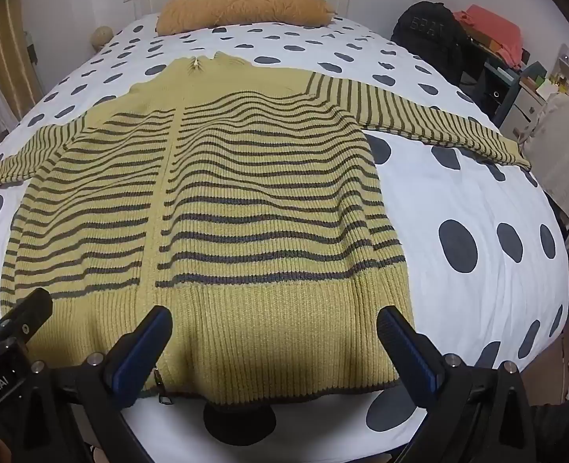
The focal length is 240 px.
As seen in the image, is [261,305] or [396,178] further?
[396,178]

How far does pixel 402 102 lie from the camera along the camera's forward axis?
37.7cm

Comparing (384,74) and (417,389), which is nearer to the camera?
(417,389)

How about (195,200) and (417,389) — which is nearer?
(417,389)

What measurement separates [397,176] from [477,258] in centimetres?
13.7

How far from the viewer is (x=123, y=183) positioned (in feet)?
0.736

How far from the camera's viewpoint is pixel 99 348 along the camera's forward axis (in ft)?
0.448

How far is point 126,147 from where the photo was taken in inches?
10.30

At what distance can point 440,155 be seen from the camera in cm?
30.8

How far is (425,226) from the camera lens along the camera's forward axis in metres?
0.226

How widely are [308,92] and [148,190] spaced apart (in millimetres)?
284

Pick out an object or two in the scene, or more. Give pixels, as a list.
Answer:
- black backpack [430, 28]

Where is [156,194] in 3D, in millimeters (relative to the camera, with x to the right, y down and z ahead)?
(-128, -38, 218)

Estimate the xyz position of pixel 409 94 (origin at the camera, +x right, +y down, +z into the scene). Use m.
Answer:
(0.284, -0.310, 0.434)

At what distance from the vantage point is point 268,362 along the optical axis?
154mm

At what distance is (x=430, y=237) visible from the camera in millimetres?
219

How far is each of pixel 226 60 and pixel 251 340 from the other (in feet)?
1.729

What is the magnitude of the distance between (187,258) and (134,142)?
0.214 meters
